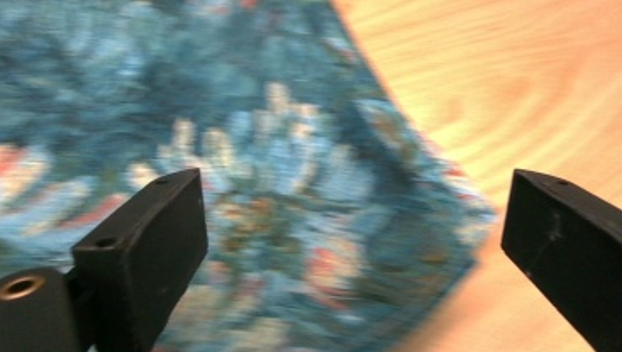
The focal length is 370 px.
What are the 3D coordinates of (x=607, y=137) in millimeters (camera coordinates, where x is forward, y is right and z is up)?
(193, 159, 21)

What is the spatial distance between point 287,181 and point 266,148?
0.018 meters

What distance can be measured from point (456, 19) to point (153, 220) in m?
0.239

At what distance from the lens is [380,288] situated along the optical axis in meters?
0.125

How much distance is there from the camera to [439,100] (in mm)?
196

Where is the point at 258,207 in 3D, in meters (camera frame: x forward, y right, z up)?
(0.145, -0.021, -0.012)

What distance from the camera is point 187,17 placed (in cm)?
17.4

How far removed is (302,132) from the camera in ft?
0.497

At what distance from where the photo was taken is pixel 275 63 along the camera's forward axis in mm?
164

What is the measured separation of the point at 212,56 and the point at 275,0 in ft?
0.130

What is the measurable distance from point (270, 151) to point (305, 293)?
2.28 inches

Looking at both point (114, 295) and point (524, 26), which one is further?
point (524, 26)

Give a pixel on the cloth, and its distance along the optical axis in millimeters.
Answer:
(214, 134), 159 millimeters

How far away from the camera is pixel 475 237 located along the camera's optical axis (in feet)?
0.481

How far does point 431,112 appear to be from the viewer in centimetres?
19.1

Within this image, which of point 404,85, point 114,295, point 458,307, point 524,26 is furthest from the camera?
point 524,26

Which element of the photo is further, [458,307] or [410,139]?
[410,139]

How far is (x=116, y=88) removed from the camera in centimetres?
16.6
